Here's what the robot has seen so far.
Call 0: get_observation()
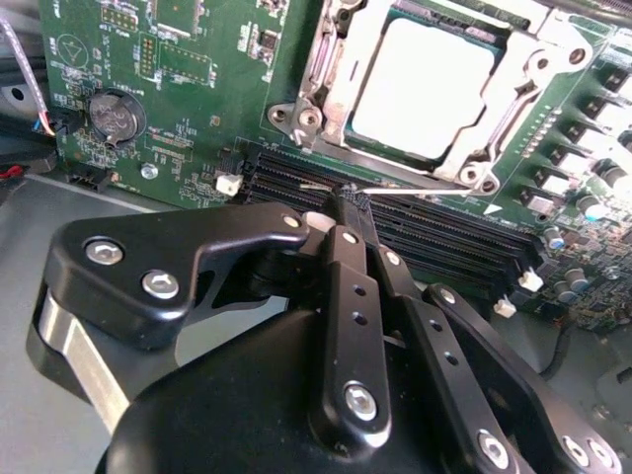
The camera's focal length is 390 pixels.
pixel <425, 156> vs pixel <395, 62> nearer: pixel <395, 62>
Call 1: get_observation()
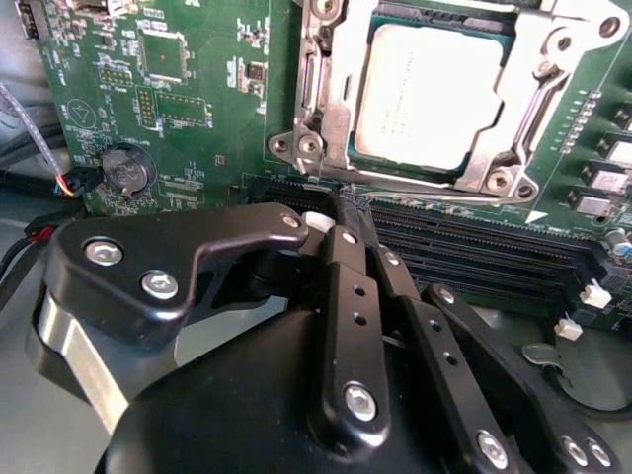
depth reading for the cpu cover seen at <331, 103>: 13.2 cm
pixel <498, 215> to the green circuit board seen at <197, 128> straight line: 12.4 cm
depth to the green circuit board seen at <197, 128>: 15.5 cm
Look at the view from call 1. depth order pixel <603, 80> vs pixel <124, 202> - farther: pixel <124, 202>
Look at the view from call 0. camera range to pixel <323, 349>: 7.4 cm
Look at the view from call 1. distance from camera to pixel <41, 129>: 18.2 cm
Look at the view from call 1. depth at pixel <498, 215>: 15.5 cm
